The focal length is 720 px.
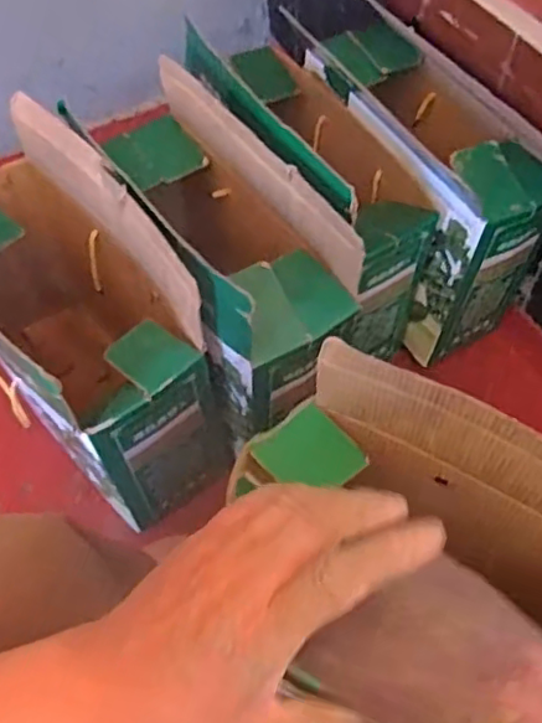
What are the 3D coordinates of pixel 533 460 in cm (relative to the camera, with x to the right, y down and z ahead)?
(16.7, 6.3, 45.4)

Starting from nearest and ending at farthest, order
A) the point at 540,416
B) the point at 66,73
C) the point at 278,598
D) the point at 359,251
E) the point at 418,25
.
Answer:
the point at 278,598, the point at 359,251, the point at 418,25, the point at 540,416, the point at 66,73

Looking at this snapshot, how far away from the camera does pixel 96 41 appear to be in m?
1.14

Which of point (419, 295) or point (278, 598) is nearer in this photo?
point (278, 598)

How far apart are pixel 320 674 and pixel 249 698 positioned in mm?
33

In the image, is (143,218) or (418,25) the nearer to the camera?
(143,218)

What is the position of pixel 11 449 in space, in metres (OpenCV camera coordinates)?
(-0.346, 0.119, 0.963)

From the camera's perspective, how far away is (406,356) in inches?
38.46

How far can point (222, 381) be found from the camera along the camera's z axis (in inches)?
30.06

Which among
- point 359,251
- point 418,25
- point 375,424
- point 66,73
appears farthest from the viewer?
point 66,73

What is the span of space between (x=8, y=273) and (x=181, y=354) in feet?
1.28

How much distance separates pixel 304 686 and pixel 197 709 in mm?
48

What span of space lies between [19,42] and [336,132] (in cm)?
51.2

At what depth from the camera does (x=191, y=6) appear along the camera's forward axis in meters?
1.17

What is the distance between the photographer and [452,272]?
32.81 inches

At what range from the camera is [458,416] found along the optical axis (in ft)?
1.54

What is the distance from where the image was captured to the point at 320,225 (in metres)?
0.70

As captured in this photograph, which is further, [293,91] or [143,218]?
[293,91]

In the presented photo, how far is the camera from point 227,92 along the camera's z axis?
0.79 metres

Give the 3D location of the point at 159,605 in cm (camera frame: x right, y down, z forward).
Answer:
(-4.5, 9.8, 28.5)

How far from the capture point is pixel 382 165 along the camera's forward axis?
85.8 centimetres

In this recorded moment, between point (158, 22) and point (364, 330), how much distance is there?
0.65 m

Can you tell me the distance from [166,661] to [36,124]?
0.63 metres
